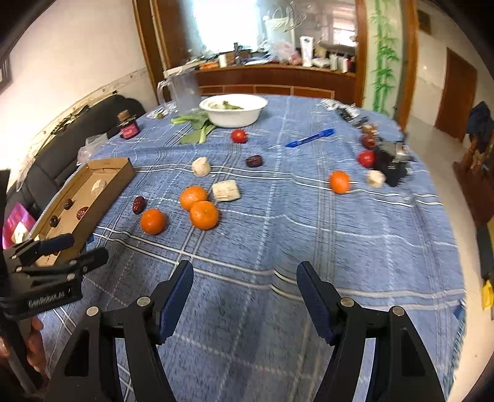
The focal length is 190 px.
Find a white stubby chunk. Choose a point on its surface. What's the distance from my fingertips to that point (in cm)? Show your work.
Where the fingertips would meet: at (245, 265), depth: about 12.9 cm
White stubby chunk: at (225, 190), depth: about 23.7 cm
Forward = object depth - fingertip depth = 23.7 - 12.9 = 10.8 cm
Right of the fingertips: about -2.4 cm
Down from the fingertips: about -6.5 cm
Straight-line distance = sqrt(forward^2 + right^2 + down^2) = sqrt(10.8^2 + (-2.4)^2 + (-6.5)^2) = 12.8 cm
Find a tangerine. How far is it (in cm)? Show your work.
Location: (204, 215)
Edge pixels: (189, 215), (218, 215)
Apparent span = 218 - 189 = 29 px
Real span: about 3.4 cm
Depth = focal length * real span / apparent span = 190 * 3.4 / 29 = 22.3 cm
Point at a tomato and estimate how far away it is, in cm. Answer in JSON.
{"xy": [239, 136], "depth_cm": 33.5}
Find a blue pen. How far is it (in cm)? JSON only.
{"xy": [330, 131], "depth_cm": 34.6}
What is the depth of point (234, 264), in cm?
19.1
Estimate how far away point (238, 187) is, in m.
0.268
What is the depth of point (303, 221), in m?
0.216
